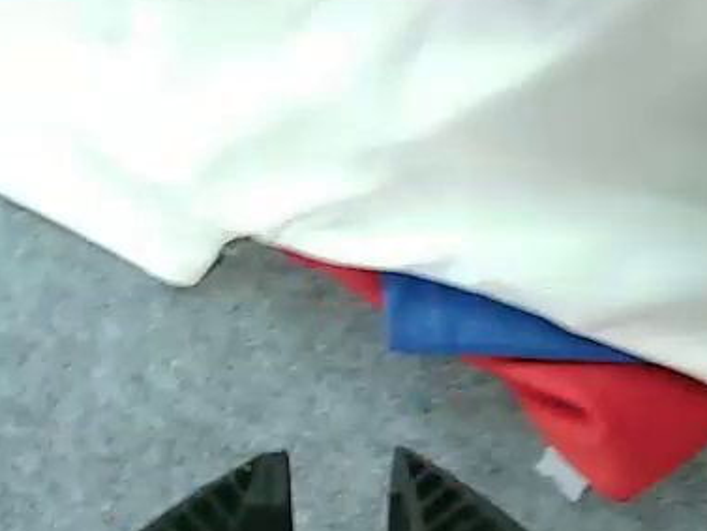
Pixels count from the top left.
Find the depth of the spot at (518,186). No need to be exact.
19 centimetres
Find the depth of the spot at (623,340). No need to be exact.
20 centimetres
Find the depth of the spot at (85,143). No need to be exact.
25 centimetres
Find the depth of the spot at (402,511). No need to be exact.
12 centimetres
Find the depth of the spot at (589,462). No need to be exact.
22 centimetres
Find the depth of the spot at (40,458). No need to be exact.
29 centimetres
